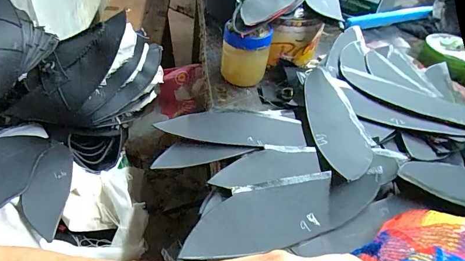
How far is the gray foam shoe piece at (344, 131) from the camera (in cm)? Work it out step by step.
Endpoints: (305, 78), (364, 174)
Physical size: about 14.6 cm
Size in the image = sqrt((364 - 305)^2 + (174 - 78)^2) = 113 px
Focal length: about 330 px
Distance = focal length * physical size / size in the image = 330 * 14.6 / 113 = 42.6 cm
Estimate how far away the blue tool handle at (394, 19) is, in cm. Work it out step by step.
Endpoints: (345, 25), (433, 11)
Physical size: about 20.5 cm
Size in the image = sqrt((433 - 345)^2 + (25 - 11)^2) = 89 px
Distance = focal length * physical size / size in the image = 330 * 20.5 / 89 = 76.0 cm
